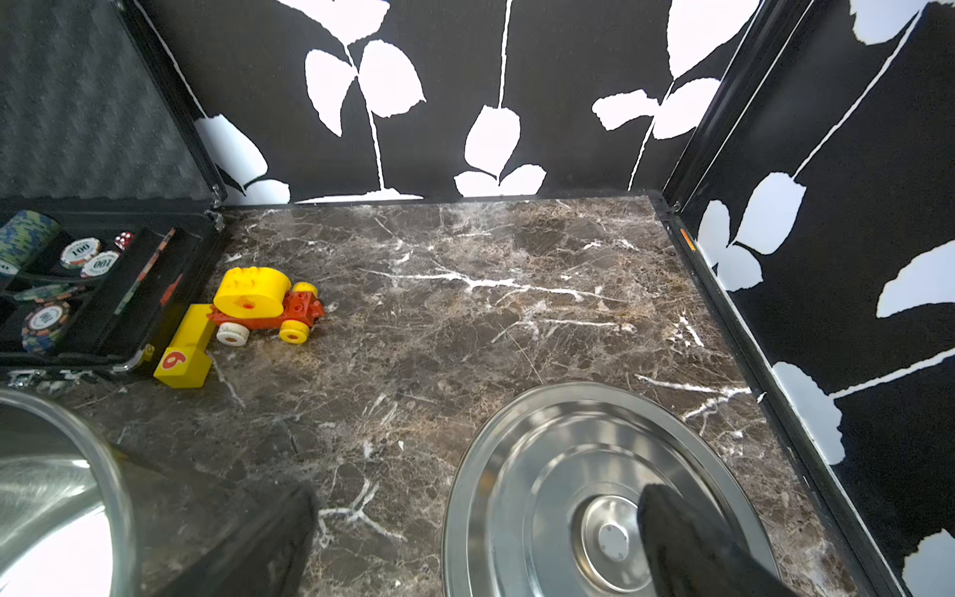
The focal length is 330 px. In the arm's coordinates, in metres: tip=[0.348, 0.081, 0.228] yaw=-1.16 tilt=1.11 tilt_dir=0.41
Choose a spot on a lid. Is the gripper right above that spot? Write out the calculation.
Lid: pixel (568, 452)
Going straight down, the gripper lands at: (476, 547)
Gap right in the picture ≈ 0.083 m
Gap up in the picture ≈ 0.068 m
Picture right, in the arm's axes = (cos(yaw), sin(yaw)) = (cos(-1.16), sin(-1.16)) = (0.399, -0.917)
Picture up, in the arm's axes = (-sin(yaw), cos(yaw)) = (0.917, 0.399)
Move = gap right * picture right + gap up * picture up = 0.083 * (0.399, -0.917) + 0.068 * (0.917, 0.399) = (0.095, -0.049) m
Goal = tip + move = (0.348, 0.081) + (0.095, -0.049) = (0.443, 0.032) m
Distance to move = sqrt(0.095^2 + (-0.049)^2) = 0.107 m
Lined up (within 0.02 m)? 0.107 >= 0.02, so no
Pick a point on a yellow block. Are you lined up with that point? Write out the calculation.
Yellow block: pixel (184, 365)
Going straight down, the gripper lands at: (476, 547)
Gap right in the picture ≈ -0.280 m
Gap up in the picture ≈ 0.132 m
Picture right, in the arm's axes = (cos(yaw), sin(yaw)) = (cos(-1.16), sin(-1.16)) = (0.399, -0.917)
Picture up, in the arm's axes = (-sin(yaw), cos(yaw)) = (0.917, 0.399)
Move = gap right * picture right + gap up * picture up = -0.280 * (0.399, -0.917) + 0.132 * (0.917, 0.399) = (0.009, 0.309) m
Goal = tip + move = (0.348, 0.081) + (0.009, 0.309) = (0.357, 0.390) m
Distance to move = sqrt(0.009^2 + 0.309^2) = 0.309 m
Lined up (within 0.02 m)? 0.309 >= 0.02, so no
